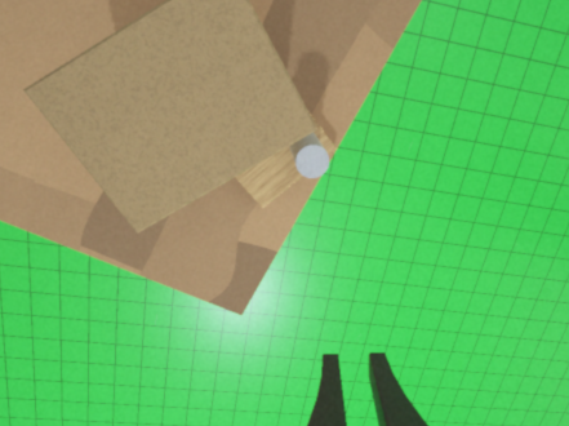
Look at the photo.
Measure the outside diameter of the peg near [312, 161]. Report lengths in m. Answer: 0.02 meters
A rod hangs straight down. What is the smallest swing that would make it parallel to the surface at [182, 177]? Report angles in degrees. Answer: 90°
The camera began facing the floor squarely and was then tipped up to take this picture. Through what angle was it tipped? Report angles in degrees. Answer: 21°
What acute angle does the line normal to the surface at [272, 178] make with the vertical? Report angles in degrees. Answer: 0°
